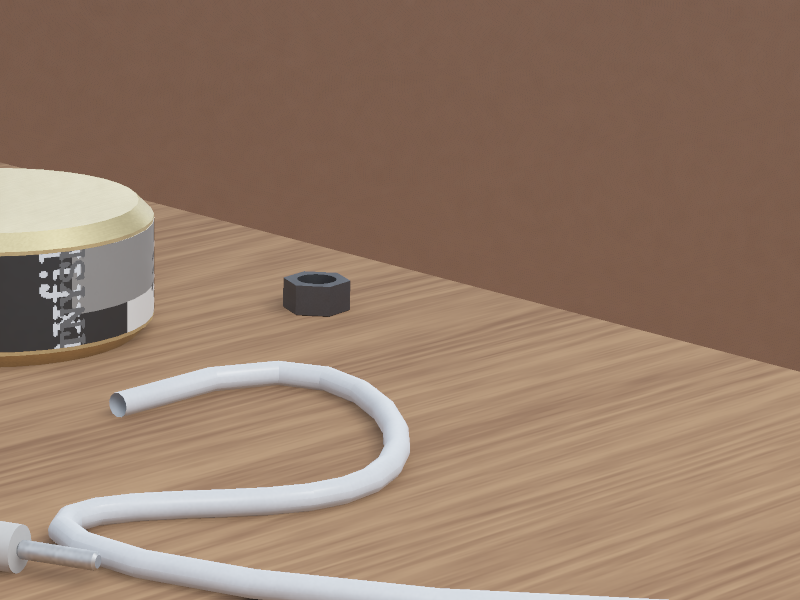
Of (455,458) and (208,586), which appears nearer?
(208,586)

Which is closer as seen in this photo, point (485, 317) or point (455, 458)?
point (455, 458)

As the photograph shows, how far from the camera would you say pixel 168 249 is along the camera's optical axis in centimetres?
89.5

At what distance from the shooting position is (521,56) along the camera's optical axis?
4.78m

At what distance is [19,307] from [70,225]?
0.083 ft

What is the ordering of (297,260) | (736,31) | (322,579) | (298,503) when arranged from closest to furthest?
(322,579), (298,503), (297,260), (736,31)

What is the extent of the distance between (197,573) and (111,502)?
0.04 m

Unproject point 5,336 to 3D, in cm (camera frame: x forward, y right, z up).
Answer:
(76.4, -9.9, -0.9)

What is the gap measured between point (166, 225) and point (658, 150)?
3214 millimetres

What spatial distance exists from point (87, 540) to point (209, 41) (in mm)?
4257

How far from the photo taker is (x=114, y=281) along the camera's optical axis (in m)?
0.78

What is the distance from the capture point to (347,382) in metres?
0.74

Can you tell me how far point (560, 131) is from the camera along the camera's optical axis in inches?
165.98

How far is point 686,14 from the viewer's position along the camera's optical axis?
521.7 centimetres

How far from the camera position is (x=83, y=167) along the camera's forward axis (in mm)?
3922

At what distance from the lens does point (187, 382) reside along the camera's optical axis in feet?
2.44

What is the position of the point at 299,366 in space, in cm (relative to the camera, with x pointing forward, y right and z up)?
(75.6, -2.5, -1.7)
